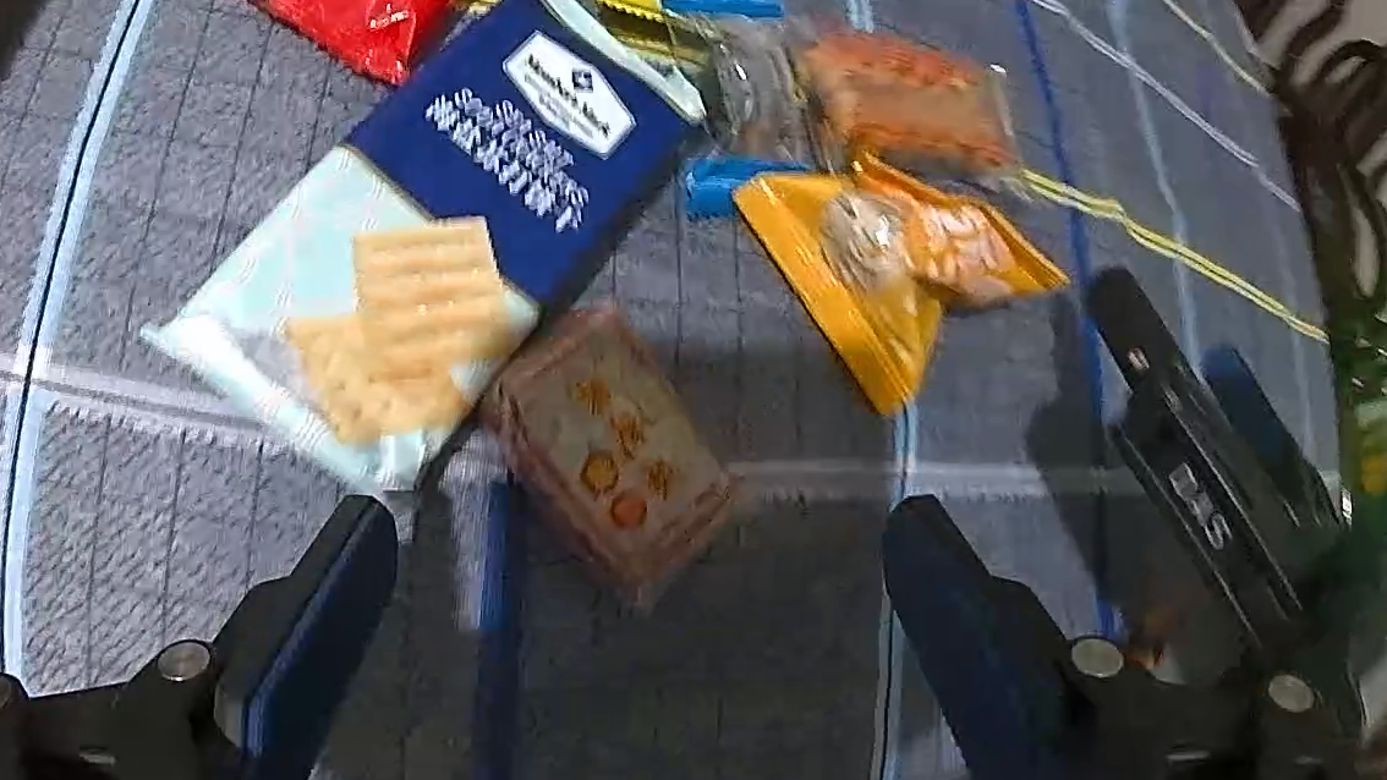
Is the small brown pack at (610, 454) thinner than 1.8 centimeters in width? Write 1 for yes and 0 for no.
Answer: 0
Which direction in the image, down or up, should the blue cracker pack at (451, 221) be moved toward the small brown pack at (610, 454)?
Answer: Down.
